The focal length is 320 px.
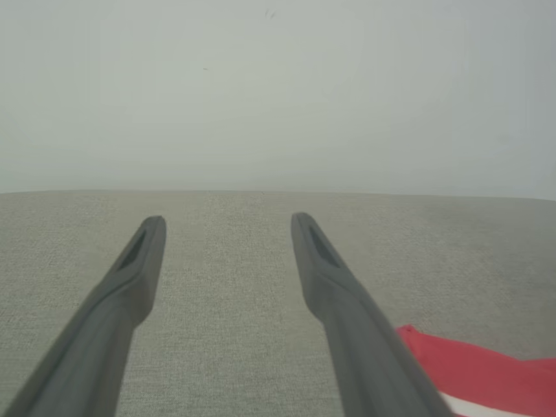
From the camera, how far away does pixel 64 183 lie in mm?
609

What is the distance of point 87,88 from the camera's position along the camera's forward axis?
0.53m

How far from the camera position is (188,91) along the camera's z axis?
0.56 meters

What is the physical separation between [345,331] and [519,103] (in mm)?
830

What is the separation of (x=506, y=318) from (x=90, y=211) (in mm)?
482

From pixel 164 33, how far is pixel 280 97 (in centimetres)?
23.2

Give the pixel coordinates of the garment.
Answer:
(530, 380)

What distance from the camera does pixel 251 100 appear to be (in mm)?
592

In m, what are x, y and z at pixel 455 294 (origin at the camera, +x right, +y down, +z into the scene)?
(0.178, 0.086, 0.341)

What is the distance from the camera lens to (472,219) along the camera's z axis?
487 mm

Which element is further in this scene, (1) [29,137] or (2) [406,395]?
(1) [29,137]

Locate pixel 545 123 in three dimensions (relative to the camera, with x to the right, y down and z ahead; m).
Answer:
(0.581, -0.184, 0.732)

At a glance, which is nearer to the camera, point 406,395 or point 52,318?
point 406,395

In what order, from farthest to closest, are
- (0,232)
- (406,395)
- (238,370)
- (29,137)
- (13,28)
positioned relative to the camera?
(29,137), (13,28), (0,232), (238,370), (406,395)

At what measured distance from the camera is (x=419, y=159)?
2.368ft

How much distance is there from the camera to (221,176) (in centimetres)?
65.9

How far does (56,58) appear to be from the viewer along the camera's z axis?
49.5 cm

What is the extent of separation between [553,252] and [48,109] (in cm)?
81.2
